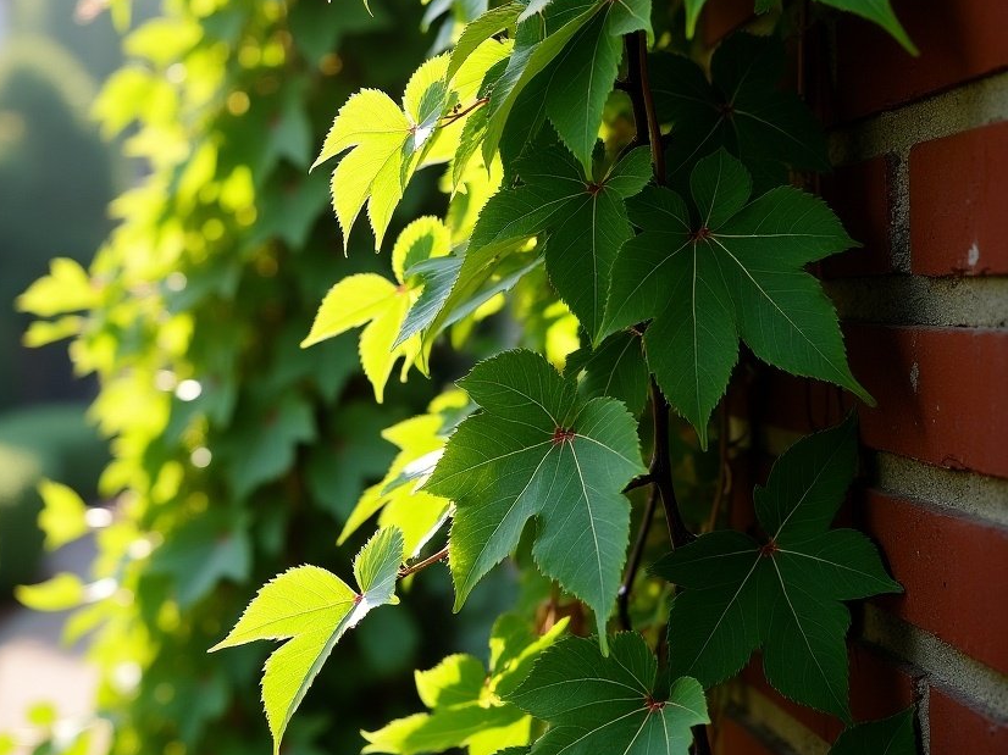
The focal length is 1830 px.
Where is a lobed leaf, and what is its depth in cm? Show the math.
Pixel: (313, 621)
Endpoints: (262, 704), (394, 528)
Size in pixels = √((394 − 262)² + (704 − 528)²) = 220 px
True size ≈ 9.8 cm
Depth = focal length × true size / size in pixels = 1830 × 9.8 / 220 = 81.5 cm
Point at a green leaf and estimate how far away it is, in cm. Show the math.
Pixel: (780, 581)
Endpoints: (709, 686), (852, 421)
Size in pixels = √((852 − 709)² + (686 − 421)²) = 301 px
True size ≈ 13.3 cm
Depth = focal length × true size / size in pixels = 1830 × 13.3 / 301 = 80.9 cm
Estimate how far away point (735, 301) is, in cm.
77.5
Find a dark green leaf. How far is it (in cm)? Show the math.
Pixel: (540, 479)
Endpoints: (502, 355), (602, 642)
Size in pixels = √((602 − 502)² + (642 − 355)²) = 304 px
True size ≈ 12.8 cm
Depth = focal length × true size / size in pixels = 1830 × 12.8 / 304 = 77.1 cm
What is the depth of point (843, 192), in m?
0.850
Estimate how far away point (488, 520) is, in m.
0.772
